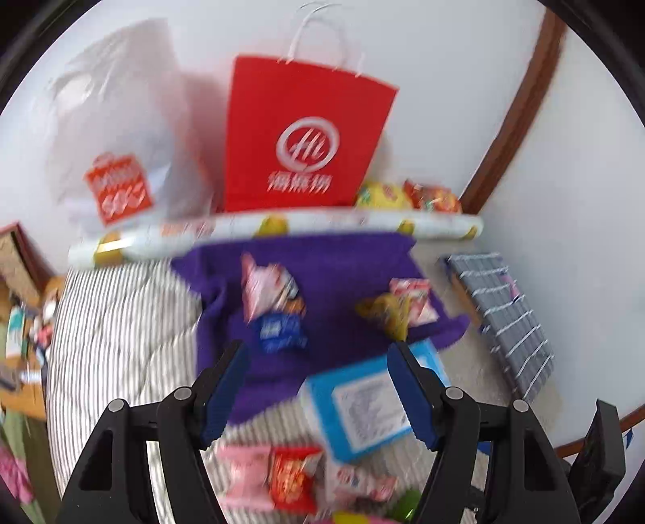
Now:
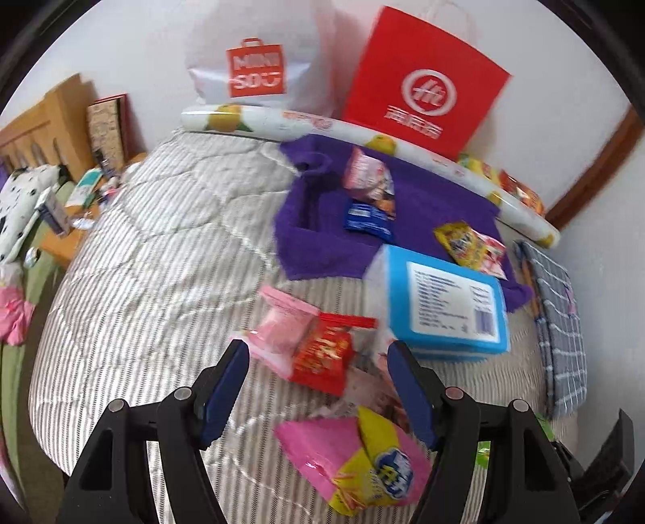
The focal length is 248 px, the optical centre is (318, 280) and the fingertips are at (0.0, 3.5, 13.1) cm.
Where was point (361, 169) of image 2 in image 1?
[259, 289]
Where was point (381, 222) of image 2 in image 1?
[294, 332]
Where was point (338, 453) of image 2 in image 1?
out of view
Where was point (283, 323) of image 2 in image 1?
[248, 476]
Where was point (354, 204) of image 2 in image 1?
[264, 322]
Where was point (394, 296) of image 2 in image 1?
[329, 430]
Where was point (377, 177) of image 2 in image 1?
[277, 289]
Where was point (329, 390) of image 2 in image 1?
[306, 510]
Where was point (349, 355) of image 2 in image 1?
[311, 480]
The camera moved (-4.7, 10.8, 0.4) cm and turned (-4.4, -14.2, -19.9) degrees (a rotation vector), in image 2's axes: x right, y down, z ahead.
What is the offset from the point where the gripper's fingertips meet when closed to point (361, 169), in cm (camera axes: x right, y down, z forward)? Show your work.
Match in image 1: (259, 289)
Lens distortion: too large to triangulate
Estimated depth ≈ 26.0 cm
Right of the camera ≈ 5.0 cm
Down from the camera ≈ -12.7 cm
From the fingertips = (right, down, depth) - fingertips = (5.0, -12.7, 26.0) - (0.0, 3.5, 13.1) = (5.0, -16.2, 12.9) cm
Would closing now pinch that exact spot? no
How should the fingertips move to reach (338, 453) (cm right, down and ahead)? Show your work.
Match in image 1: out of view, so can't triangulate
Estimated depth ≈ 13.2 cm
Right of the camera ≈ 1.4 cm
Down from the camera ≈ 11.3 cm
From the fingertips = (right, down, depth) - fingertips = (1.4, 11.3, 13.2) - (0.0, 3.5, 13.1) = (1.4, 7.8, 0.1) cm
Would closing now pinch that exact spot? no
